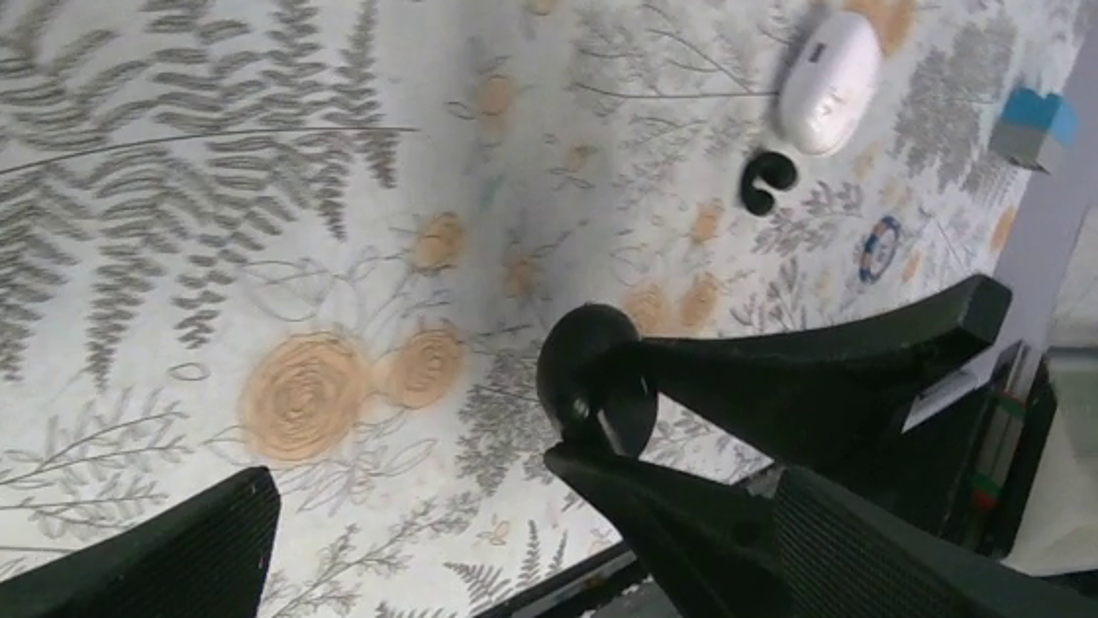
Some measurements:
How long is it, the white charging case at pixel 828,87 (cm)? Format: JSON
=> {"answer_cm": 5.6}
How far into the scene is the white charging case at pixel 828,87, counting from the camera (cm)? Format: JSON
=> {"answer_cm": 32.5}
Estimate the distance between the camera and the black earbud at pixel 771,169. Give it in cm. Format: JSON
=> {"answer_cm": 34.6}
